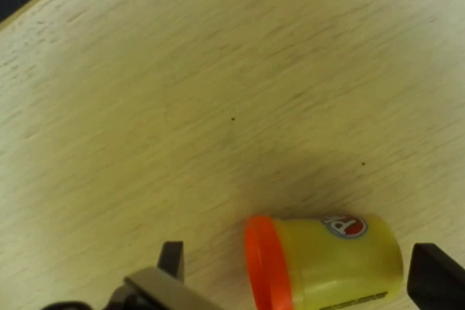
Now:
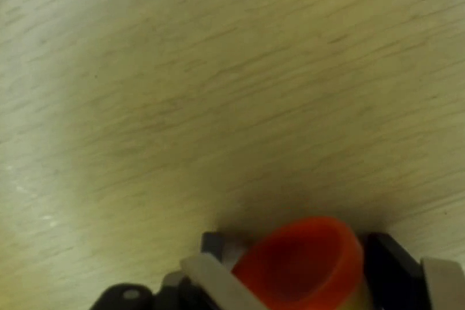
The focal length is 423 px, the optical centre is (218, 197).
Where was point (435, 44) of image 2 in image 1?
[379, 190]
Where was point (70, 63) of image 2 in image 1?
[108, 236]
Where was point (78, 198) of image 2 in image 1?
out of view
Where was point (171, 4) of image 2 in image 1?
[183, 187]
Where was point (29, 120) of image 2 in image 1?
[78, 282]
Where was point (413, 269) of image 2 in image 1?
on the gripper
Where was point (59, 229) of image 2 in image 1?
out of view
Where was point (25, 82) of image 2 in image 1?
[73, 254]
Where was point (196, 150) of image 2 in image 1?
[214, 286]
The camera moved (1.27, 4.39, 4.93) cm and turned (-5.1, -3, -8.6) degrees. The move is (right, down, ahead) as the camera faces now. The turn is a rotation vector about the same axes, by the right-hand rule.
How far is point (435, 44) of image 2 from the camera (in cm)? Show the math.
In image 1: (379, 190)
Lens distortion: small
Without the rotation = (379, 190) rotated by (5.1, 3, 8.6) degrees = (407, 178)
Parallax in y = 178 − 44 = 134 px
Pixels from centre = 178 − 197 = -19 px
Depth = (focal length × move down − pixels from centre × move ahead) ÷ parallax = (423 × 4.39 − (-19) × 4.93) ÷ 134 = (1856.97 − (-93.67)) ÷ 134 = 1950.64 ÷ 134 = 14.6 cm
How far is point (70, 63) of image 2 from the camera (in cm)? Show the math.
In image 1: (108, 236)
Lens distortion: small
Without the rotation = (108, 236) rotated by (5.1, 3, 8.6) degrees = (130, 183)
Parallax in y = 183 − 63 = 120 px
Pixels from centre = 183 − 197 = -14 px
Depth = (focal length × move down − pixels from centre × move ahead) ÷ parallax = (423 × 4.39 − (-14) × 4.93) ÷ 120 = (1856.97 − (-69.02)) ÷ 120 = 1925.99 ÷ 120 = 16.0 cm
